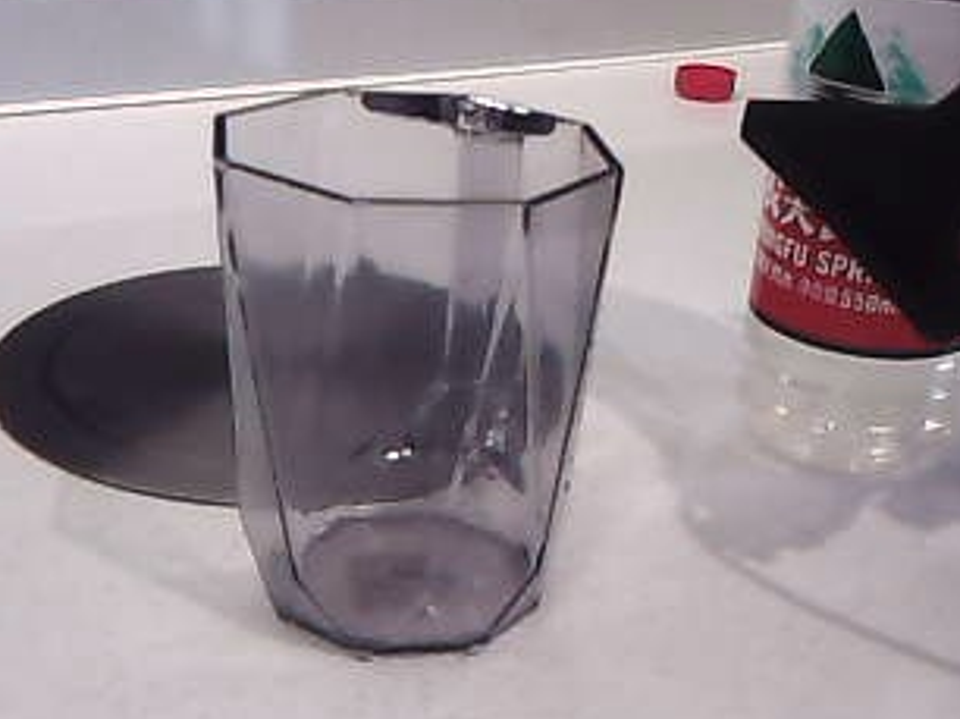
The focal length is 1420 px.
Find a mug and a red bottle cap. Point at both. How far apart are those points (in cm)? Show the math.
Mug: pixel (415, 365), depth ≈ 27.0 cm
Red bottle cap: pixel (704, 83), depth ≈ 75.6 cm
Gap across the image ≈ 22.6 cm
Depth gap = 75.6 - 27.0 = 48.6 cm
Distance = √(gap across the image² + depth gap²) = √(22.6² + 48.6²) = 53.6 cm
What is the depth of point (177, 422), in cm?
38.8
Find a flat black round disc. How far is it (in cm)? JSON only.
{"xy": [120, 381], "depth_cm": 40.6}
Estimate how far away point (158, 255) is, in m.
0.499
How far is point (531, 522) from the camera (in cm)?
30.2
